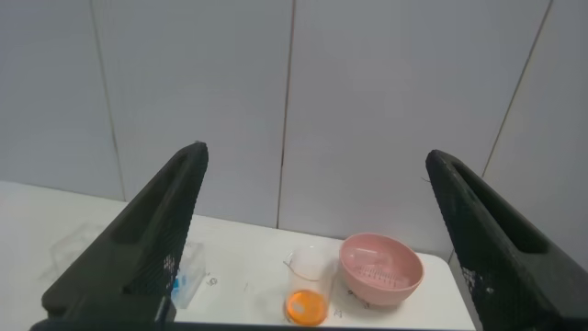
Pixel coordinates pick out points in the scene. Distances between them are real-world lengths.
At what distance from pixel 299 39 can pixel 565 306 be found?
1.769ft

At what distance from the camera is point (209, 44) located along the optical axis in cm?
56.1

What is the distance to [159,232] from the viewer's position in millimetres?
79

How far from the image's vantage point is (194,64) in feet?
1.908

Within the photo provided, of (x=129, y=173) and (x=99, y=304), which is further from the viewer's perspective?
(x=129, y=173)

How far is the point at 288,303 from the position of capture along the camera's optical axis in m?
0.514

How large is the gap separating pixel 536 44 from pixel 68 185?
104.9 cm

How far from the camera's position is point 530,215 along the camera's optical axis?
607 mm

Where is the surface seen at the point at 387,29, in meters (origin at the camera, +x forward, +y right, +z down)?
(0.504, 0.162, -0.236)

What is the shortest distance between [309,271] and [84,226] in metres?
0.500

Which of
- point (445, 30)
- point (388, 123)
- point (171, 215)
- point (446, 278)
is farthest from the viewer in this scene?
point (446, 278)

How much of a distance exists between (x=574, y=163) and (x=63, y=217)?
1071 millimetres

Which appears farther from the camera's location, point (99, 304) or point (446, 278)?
point (446, 278)

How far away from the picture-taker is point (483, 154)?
57.0 cm

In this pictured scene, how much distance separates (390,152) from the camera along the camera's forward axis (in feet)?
1.951

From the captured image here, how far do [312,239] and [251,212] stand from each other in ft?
0.518

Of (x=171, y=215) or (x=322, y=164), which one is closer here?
(x=171, y=215)

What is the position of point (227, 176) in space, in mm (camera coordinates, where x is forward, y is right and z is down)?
(679, -147, 17)

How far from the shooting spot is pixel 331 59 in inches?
21.18

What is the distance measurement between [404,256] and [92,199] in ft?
2.478

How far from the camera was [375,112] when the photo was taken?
0.566 meters

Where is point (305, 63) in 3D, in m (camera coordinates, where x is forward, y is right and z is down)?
(0.548, 0.025, -0.193)

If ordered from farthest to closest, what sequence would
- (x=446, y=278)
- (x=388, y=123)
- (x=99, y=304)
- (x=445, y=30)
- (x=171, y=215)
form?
(x=446, y=278)
(x=388, y=123)
(x=445, y=30)
(x=171, y=215)
(x=99, y=304)
